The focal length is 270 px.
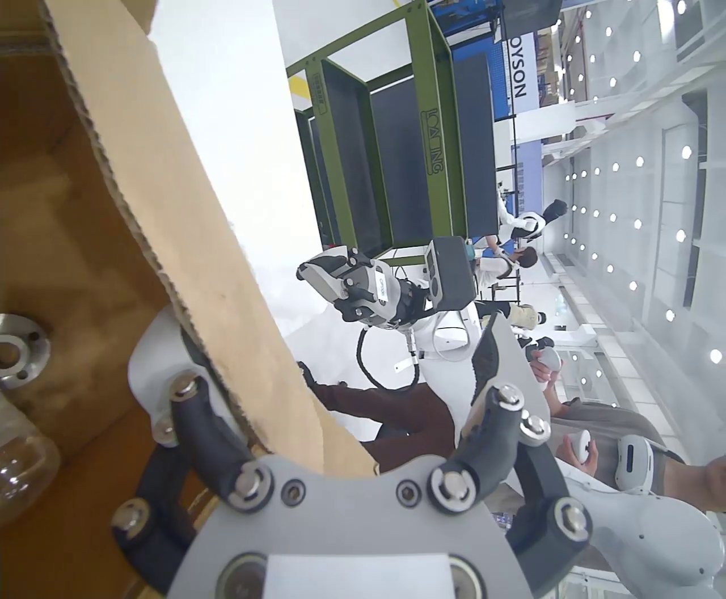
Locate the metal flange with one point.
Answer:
(17,353)

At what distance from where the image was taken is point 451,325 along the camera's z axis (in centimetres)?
37.5

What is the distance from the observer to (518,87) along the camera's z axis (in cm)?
412.8

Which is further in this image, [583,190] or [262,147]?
[583,190]

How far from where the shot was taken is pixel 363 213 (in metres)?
1.056

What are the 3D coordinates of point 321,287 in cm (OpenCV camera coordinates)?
(-3.2, -1.5, 27.3)

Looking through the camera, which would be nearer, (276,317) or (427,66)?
(276,317)

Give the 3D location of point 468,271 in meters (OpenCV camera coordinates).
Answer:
(0.104, -0.028, 0.244)

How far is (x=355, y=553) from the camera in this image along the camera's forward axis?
4.8 cm

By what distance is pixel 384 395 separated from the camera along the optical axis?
1.143 m

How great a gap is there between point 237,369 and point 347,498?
0.182 ft

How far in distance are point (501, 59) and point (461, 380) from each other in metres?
5.728

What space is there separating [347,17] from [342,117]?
173.7 centimetres

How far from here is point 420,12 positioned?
23.78 inches

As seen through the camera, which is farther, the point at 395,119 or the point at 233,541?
the point at 395,119

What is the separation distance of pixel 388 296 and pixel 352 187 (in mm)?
776

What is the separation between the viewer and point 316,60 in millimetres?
775

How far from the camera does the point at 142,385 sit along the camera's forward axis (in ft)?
0.251
